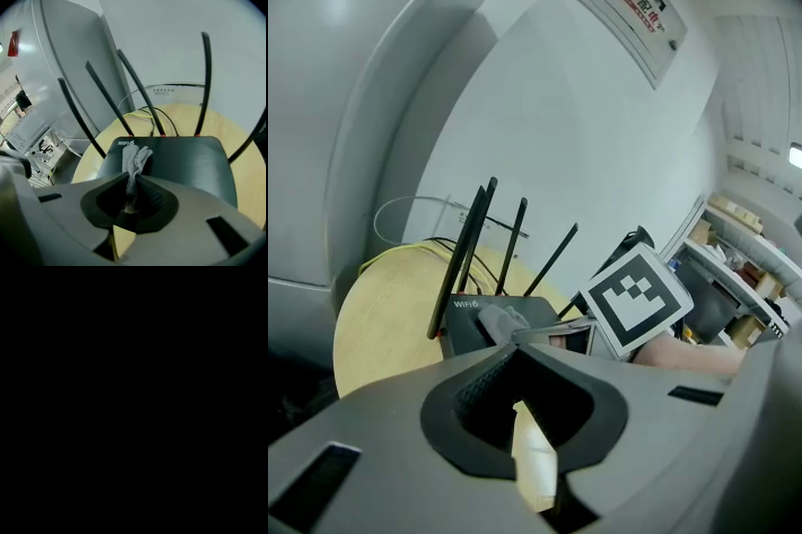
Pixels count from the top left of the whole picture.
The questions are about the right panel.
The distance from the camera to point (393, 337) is 177 millimeters.
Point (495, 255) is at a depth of 540 millimeters.
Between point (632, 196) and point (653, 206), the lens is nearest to point (632, 196).
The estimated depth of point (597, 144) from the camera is 500 millimeters.
